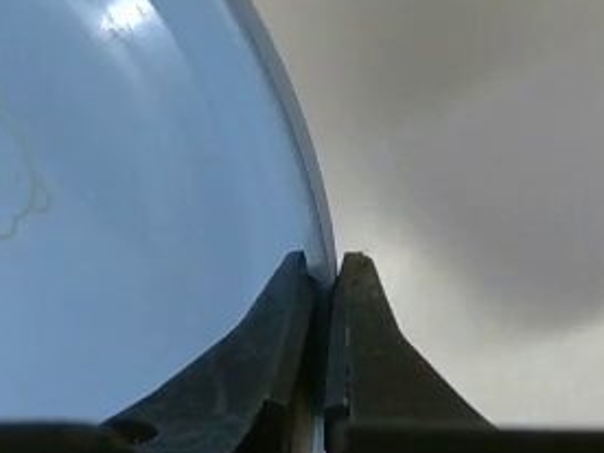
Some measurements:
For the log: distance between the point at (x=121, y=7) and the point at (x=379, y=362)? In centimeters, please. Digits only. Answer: 8.7
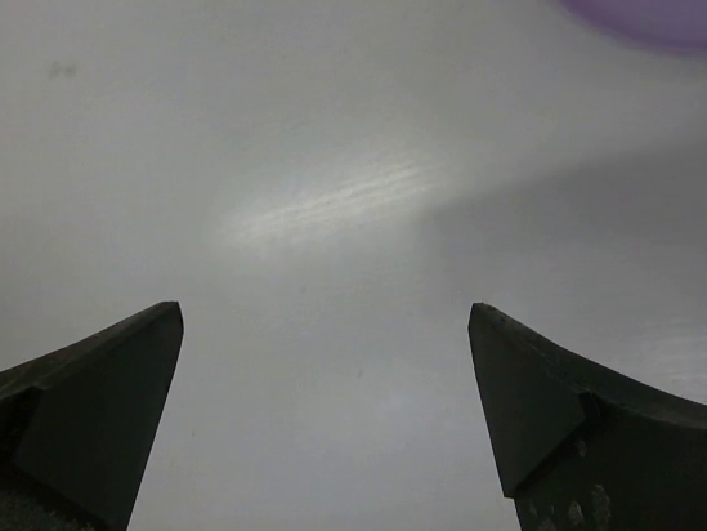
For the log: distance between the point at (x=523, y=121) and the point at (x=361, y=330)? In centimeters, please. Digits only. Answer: 14.9
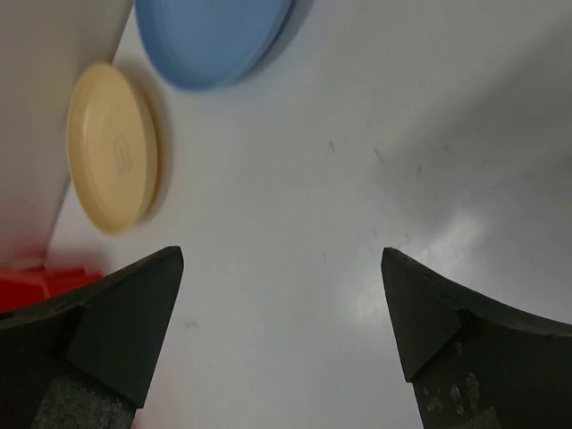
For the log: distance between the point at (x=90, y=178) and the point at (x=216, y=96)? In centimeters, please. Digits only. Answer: 26.5
